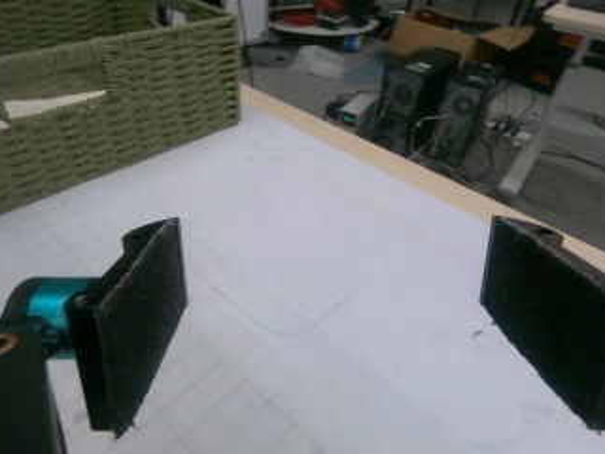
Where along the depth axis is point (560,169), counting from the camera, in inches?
About 71.8in from the camera.

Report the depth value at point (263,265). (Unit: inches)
I'd say 12.5in.

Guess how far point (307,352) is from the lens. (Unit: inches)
Somewhere near 10.4in.

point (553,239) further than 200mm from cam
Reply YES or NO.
NO

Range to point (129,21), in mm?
It's 553mm away.

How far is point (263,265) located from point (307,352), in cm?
The distance is about 8.2cm.

